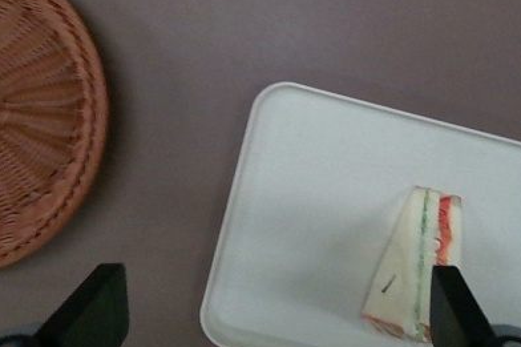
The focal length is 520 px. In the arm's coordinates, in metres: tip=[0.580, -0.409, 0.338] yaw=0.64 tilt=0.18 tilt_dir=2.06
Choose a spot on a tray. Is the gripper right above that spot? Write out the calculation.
Tray: pixel (331, 165)
Going straight down, the gripper lands at: (298, 164)
Gap right in the image ≈ 0.032 m
Gap up in the image ≈ -0.002 m
Image right, in the arm's axes = (cos(yaw), sin(yaw)) = (cos(0.64), sin(0.64)) = (0.802, 0.597)
Image up, in the arm's axes = (-sin(yaw), cos(yaw)) = (-0.597, 0.802)
Move = gap right · image right + gap up · image up = 0.032 · (0.802, 0.597) + (-0.002) · (-0.597, 0.802) = (0.027, 0.017) m
Target = tip + move = (0.580, -0.409) + (0.027, 0.017) = (0.607, -0.392) m
Distance to move = √(0.027² + 0.017²) = 0.032 m
Lined up (within 0.02 m)? 0.032 ≥ 0.02, so no
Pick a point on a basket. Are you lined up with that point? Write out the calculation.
Basket: pixel (0, 100)
Going straight down, the gripper lands at: (298, 164)
Gap right in the image ≈ -0.277 m
Gap up in the image ≈ 0.067 m
Image right, in the arm's axes = (cos(yaw), sin(yaw)) = (cos(0.64), sin(0.64)) = (0.802, 0.597)
Image up, in the arm's axes = (-sin(yaw), cos(yaw)) = (-0.597, 0.802)
Move = gap right · image right + gap up · image up = -0.277 · (0.802, 0.597) + 0.067 · (-0.597, 0.802) = (-0.262, -0.112) m
Target = tip + move = (0.580, -0.409) + (-0.262, -0.112) = (0.318, -0.521) m
Distance to move = √((-0.262)² + (-0.112)²) = 0.285 m
Lined up (within 0.02 m)? 0.285 ≥ 0.02, so no
